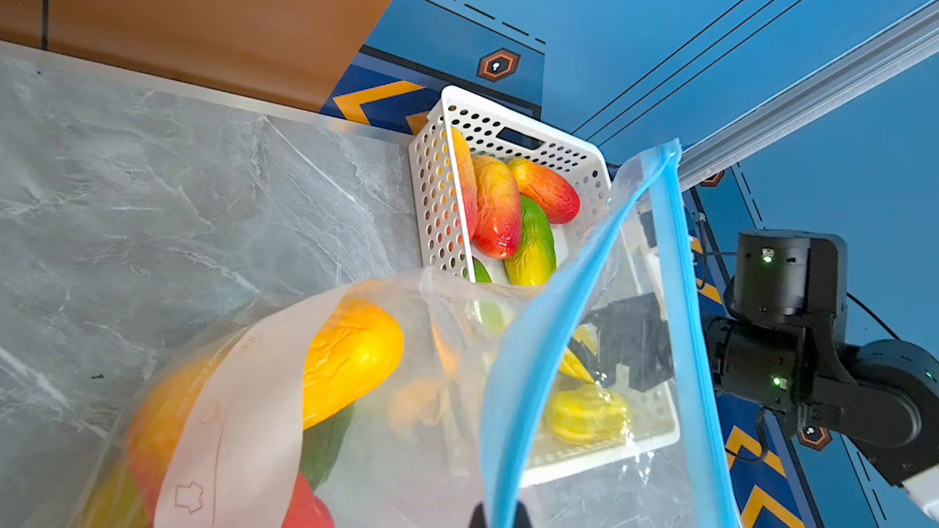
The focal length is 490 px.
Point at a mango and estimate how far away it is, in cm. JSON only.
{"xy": [544, 185], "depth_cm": 58.8}
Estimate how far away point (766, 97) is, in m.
0.71
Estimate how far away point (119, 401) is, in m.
0.29
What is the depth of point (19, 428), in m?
0.26
